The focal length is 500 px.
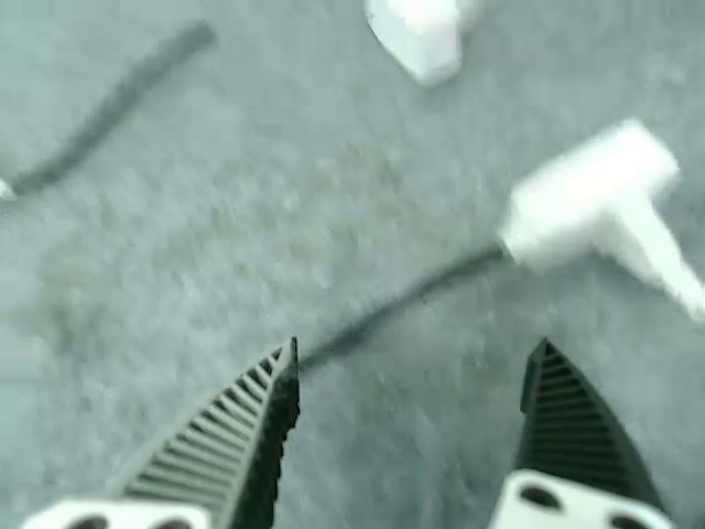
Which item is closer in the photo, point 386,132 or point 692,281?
point 692,281

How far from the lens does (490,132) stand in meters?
0.199

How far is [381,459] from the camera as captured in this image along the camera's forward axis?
0.508 ft

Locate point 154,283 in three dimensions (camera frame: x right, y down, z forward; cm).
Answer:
(-7.7, 0.7, 19.7)

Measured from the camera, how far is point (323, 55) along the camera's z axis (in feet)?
0.769

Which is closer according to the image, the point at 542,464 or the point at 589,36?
the point at 542,464

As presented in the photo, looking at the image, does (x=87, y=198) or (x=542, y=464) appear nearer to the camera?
(x=542, y=464)

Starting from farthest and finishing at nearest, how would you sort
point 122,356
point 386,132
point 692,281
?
point 386,132, point 122,356, point 692,281

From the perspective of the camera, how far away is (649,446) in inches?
5.64

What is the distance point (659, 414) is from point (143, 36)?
0.935 ft

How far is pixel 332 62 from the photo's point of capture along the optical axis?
0.232 metres

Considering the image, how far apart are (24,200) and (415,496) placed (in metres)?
0.212

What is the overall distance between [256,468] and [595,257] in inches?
5.30

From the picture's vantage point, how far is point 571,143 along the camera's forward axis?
0.623ft

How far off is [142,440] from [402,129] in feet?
0.504

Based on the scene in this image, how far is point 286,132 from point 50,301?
0.393 feet

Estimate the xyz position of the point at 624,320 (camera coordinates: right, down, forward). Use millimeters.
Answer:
(87, 17, 159)

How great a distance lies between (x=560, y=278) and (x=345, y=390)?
3.23 inches

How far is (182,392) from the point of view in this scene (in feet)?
0.577

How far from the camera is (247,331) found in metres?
0.181

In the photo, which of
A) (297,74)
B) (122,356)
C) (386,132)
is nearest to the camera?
(122,356)

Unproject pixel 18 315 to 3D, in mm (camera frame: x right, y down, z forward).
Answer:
(-135, 20, 202)

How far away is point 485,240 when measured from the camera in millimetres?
180
